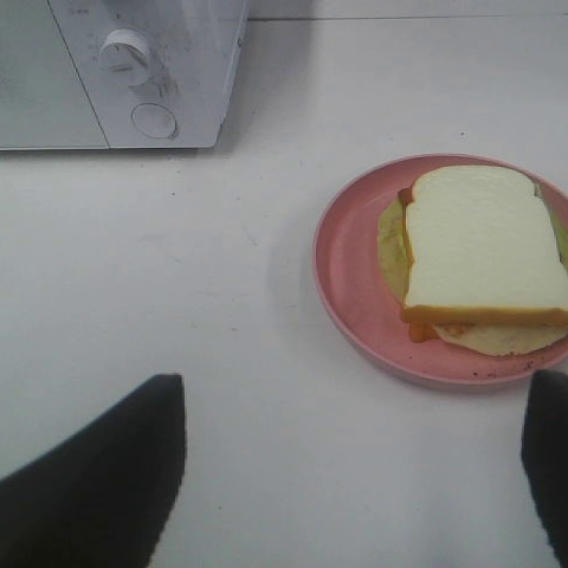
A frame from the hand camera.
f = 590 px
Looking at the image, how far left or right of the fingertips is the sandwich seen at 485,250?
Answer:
9.3cm right
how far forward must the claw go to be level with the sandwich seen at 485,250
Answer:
26.9cm
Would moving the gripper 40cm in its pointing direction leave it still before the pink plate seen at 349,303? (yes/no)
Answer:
No
